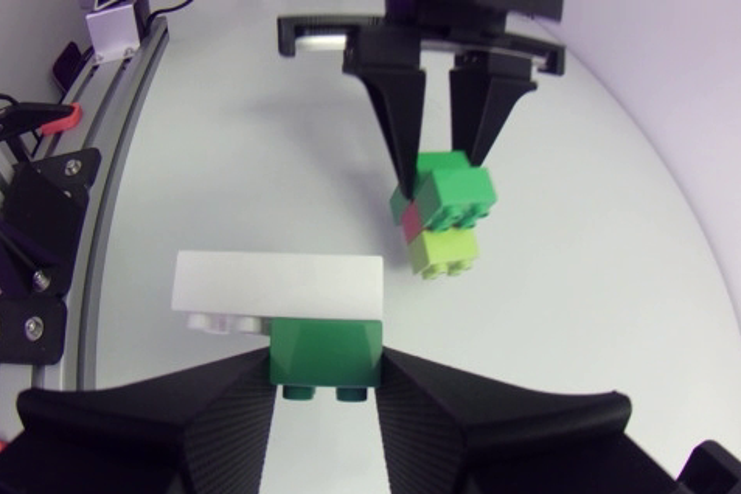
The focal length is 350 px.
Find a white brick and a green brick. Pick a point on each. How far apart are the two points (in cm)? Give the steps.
White brick: at (278, 283), depth ≈ 10.5 cm
Green brick: at (330, 345), depth ≈ 10.0 cm
Offset across the image ≈ 2.3 cm
Depth offset = 10.5 - 10.0 = 0.5 cm
Total distance = √(offset across the image² + depth offset²) = √(2.3² + 0.5²) = 2.4 cm
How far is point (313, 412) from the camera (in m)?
0.191
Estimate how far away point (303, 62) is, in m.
0.364
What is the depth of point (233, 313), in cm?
10.2
